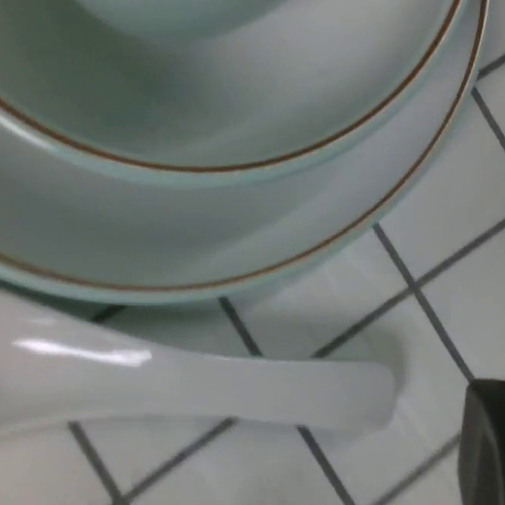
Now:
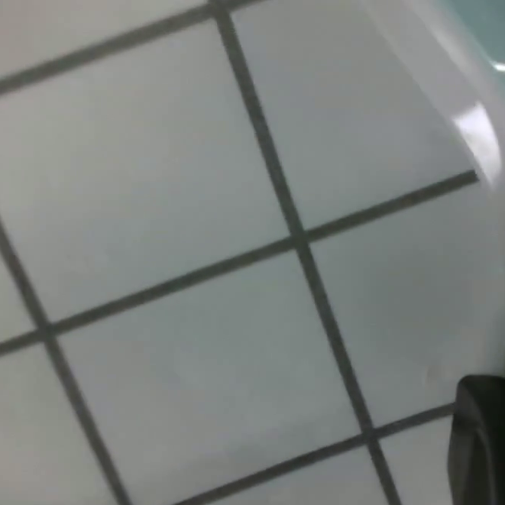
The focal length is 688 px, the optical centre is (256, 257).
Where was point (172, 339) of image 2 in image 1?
out of view
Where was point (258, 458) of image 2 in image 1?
out of view
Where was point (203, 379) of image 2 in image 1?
out of view
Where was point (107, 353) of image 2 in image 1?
out of view
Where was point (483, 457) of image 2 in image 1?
on the gripper
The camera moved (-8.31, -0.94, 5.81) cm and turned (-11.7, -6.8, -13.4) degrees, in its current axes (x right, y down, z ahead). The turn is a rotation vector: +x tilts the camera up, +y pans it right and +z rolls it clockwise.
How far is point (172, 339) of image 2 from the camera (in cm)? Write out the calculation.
Match in image 1: out of view, so can't triangulate
Depth ≈ 12.0 cm
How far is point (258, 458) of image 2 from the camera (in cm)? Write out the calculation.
Match in image 1: out of view, so can't triangulate
Depth ≈ 12.7 cm
